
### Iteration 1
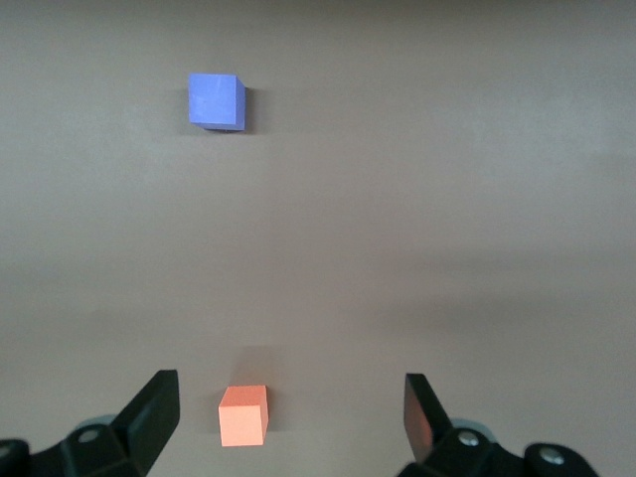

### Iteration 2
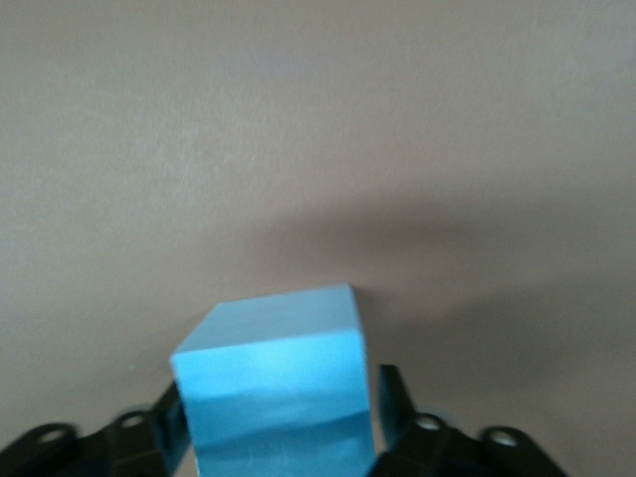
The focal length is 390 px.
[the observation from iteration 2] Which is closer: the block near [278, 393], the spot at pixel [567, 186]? The block near [278, 393].
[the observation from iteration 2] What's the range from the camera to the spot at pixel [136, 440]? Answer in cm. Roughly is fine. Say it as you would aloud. Ten centimetres.
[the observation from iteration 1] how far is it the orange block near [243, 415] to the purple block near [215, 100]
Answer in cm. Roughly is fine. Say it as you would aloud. Forty-three centimetres.
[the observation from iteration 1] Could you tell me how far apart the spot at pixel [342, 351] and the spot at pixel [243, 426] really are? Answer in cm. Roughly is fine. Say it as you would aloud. Eighteen centimetres.
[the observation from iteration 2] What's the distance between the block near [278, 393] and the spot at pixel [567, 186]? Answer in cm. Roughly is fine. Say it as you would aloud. Fifteen centimetres.
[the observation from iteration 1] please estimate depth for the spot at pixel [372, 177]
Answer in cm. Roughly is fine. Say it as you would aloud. Fifty-six centimetres.
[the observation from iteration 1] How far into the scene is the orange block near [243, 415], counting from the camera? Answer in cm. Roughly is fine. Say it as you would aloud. Fifty-five centimetres.
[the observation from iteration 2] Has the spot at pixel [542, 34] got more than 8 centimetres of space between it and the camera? Yes.
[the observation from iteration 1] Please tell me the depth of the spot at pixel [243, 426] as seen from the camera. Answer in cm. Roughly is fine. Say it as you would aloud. Fifty-five centimetres.
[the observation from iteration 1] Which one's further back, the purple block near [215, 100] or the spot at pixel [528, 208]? The spot at pixel [528, 208].
